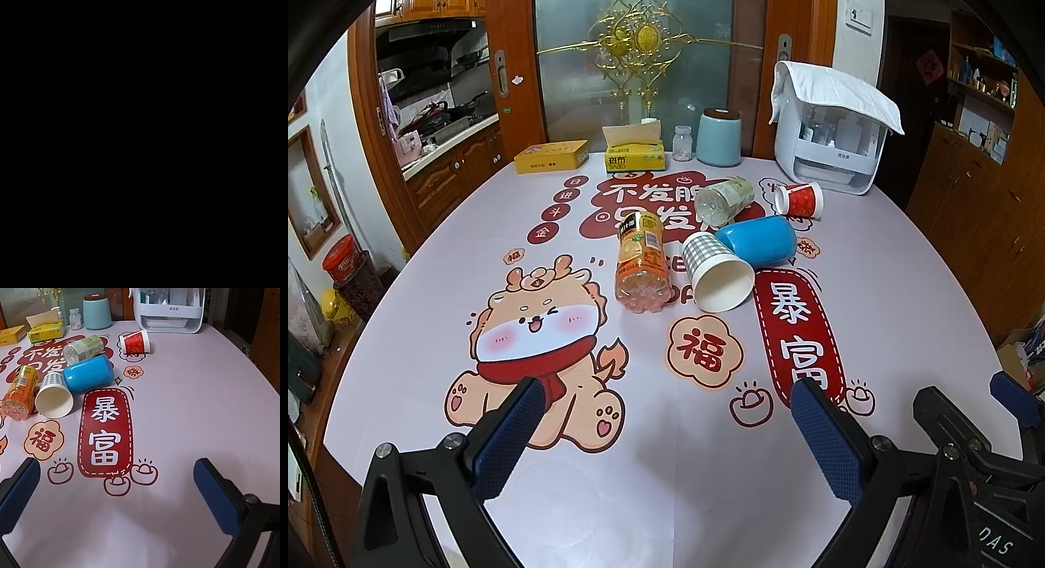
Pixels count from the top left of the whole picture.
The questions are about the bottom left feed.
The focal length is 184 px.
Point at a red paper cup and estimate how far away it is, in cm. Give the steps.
Location: (134, 342)
Endpoints: (121, 346), (149, 340)
Size in the image = sqrt((149 - 121)**2 + (346 - 340)**2) = 29 px
Actual size ~ 7.9 cm
Depth = focal length * actual size / size in the image = 184 * 7.9 / 29 = 50.1 cm
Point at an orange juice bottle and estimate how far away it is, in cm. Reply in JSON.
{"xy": [20, 391], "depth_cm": 33.2}
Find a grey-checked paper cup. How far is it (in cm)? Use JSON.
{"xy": [54, 395], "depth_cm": 33.2}
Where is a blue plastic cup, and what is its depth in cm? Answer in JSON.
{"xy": [90, 374], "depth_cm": 37.6}
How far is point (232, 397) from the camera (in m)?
0.374
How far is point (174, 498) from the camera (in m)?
0.232
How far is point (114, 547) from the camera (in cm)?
18.6
